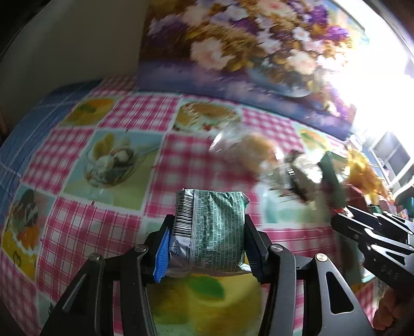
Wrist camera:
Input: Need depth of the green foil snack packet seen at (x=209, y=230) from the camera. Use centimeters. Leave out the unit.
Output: 10.1
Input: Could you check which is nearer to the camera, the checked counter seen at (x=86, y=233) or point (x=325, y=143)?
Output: checked counter seen at (x=86, y=233)
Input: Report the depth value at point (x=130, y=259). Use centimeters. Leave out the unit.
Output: 6.6
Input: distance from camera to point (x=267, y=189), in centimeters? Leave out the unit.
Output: 18.8
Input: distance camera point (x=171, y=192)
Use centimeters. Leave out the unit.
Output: 16.5
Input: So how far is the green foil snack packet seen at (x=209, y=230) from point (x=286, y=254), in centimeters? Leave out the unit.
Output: 5.1
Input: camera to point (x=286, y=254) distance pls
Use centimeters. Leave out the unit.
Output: 6.9
